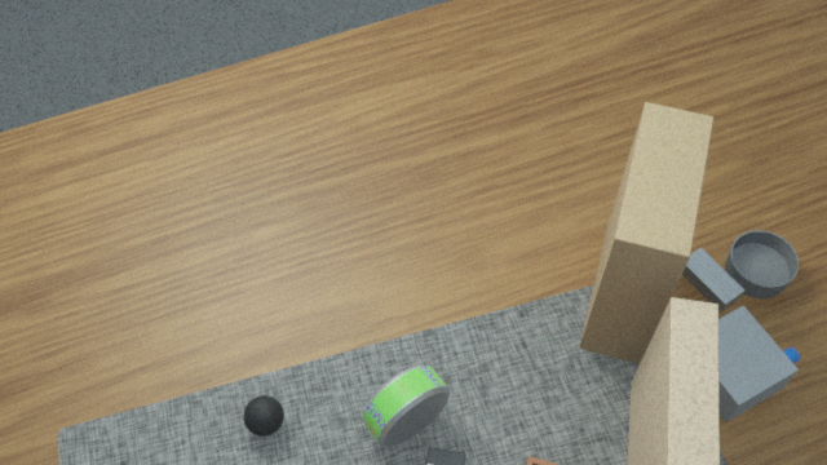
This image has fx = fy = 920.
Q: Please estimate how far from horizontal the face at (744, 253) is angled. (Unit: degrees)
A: 1°.
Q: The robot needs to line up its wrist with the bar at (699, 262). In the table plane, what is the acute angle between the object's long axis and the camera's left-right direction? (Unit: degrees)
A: 55°.
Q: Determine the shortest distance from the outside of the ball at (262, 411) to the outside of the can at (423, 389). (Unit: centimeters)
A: 8 cm.
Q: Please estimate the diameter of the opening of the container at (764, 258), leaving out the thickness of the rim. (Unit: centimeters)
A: 7 cm.
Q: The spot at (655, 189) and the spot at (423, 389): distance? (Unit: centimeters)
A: 28 cm.
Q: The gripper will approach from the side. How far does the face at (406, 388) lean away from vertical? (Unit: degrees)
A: 88°.
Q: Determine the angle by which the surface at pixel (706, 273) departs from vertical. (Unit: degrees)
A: 89°.
